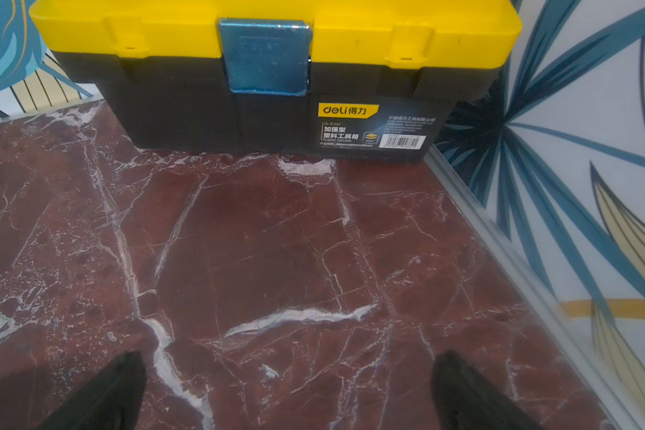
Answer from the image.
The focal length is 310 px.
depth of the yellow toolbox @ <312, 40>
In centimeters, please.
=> 21.8 cm
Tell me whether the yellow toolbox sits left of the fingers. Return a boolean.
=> False
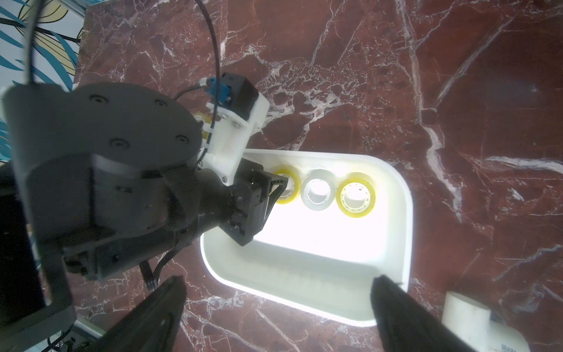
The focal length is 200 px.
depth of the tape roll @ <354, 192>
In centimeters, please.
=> 26.2 cm
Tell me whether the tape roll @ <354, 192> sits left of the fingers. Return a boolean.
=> False
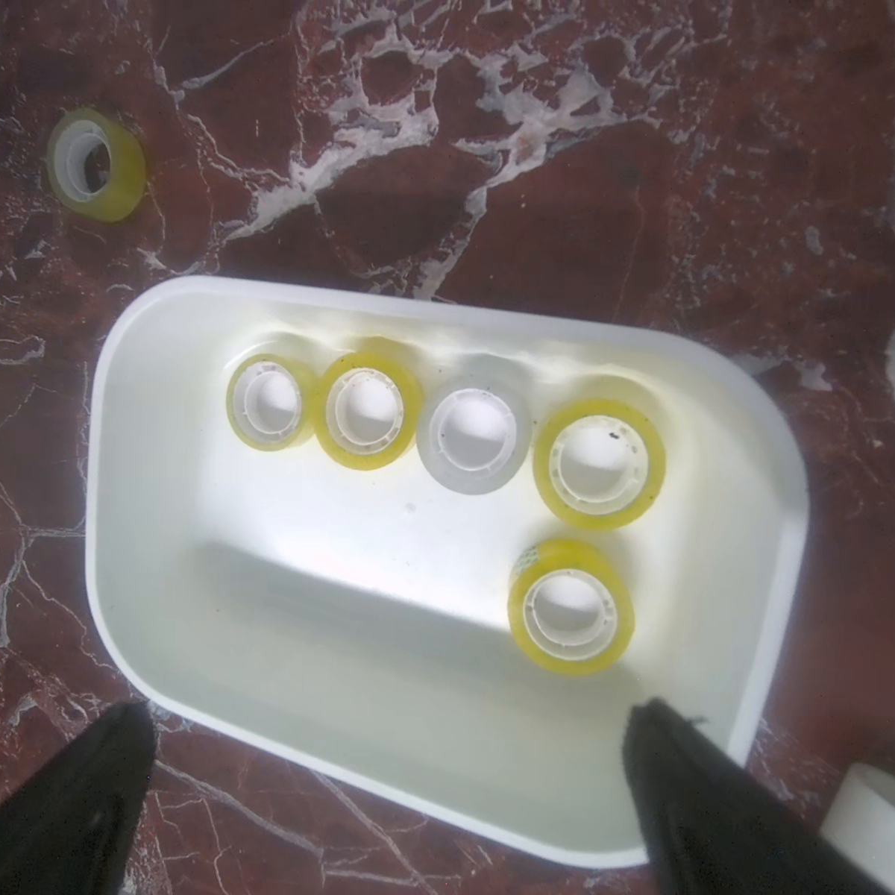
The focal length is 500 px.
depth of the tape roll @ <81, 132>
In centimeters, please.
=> 25.0 cm
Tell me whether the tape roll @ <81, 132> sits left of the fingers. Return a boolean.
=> True
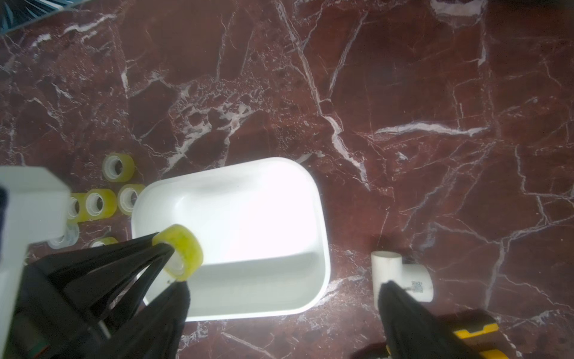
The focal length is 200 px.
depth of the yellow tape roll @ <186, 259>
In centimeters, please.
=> 18.2 cm
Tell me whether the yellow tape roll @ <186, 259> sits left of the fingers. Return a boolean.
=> True
